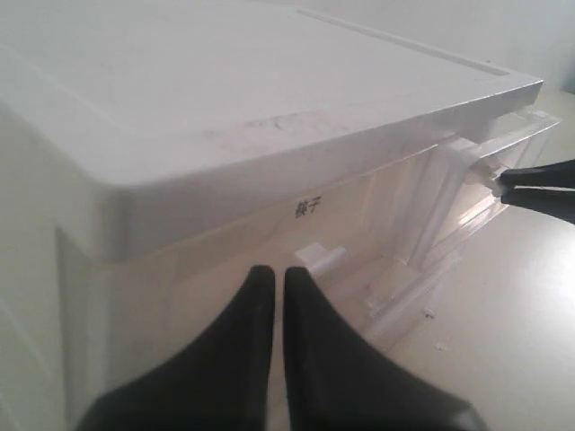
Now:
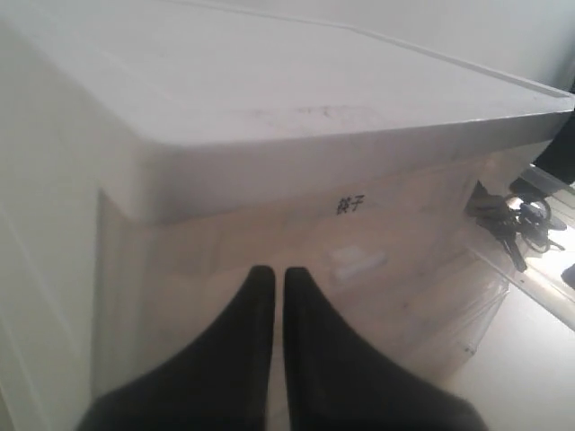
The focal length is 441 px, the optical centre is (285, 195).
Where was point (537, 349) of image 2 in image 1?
[542, 335]
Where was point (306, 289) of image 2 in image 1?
on the gripper
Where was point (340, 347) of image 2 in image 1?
on the gripper
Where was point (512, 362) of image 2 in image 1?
[515, 346]
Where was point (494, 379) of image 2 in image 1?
[495, 361]
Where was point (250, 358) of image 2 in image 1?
on the gripper
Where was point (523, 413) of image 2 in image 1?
[521, 394]
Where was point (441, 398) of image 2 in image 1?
on the gripper
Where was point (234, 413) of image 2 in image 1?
on the gripper
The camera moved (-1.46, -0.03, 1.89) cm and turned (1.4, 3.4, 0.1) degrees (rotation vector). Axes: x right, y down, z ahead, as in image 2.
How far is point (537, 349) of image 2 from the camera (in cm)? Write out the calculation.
Same point in image 1: (542, 335)
Lens distortion: small
Corrected for the turn = (542, 335) rotated by (-1.4, -3.4, -0.1) degrees = (510, 342)
Disparity in x = 510 - 537 = -27 px
Pixels from centre = 510 - 285 = 225 px
Depth = (focal length · move right - pixels from centre · move ahead) / disparity = (441 · (-1.46) - 225 · 1.89) / (-27) = (-643.86 - 425.25) / (-27) = -1069.11 / (-27) = 39.6 cm
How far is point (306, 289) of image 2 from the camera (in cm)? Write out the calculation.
Same point in image 1: it moves with the camera, so can't triangulate
Depth by eye ≈ 9.8 cm
